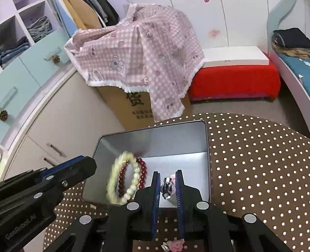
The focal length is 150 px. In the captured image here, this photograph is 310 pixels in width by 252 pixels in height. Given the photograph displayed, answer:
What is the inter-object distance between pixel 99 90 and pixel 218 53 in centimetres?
93.6

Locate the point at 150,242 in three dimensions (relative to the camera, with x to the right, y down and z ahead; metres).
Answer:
(-0.008, 0.142, 0.148)

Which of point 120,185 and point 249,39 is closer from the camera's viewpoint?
point 120,185

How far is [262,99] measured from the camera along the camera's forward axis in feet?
3.544

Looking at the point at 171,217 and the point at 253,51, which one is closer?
the point at 171,217

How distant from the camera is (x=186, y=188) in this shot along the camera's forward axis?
0.092 metres

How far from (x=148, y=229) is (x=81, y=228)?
1.33 inches

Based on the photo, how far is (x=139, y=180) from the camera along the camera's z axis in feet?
0.681

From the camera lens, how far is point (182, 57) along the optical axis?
2.881ft

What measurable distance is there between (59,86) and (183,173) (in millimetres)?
779

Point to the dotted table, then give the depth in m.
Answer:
(280, 174), 0.140 m

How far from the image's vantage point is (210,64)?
3.363 feet

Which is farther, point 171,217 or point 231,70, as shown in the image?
point 231,70

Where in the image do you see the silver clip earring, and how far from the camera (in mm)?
(167, 188), 118 mm

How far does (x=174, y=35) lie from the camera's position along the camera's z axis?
80.1 cm

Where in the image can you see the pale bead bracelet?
(122,176)

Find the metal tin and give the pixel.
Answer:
(201,139)

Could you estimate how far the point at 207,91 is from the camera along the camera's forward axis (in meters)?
1.154

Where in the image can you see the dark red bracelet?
(142,171)

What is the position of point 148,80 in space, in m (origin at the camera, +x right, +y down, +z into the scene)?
(-0.032, -0.199, 0.643)

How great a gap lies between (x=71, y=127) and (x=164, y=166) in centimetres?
70.5

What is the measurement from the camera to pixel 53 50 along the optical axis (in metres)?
0.687
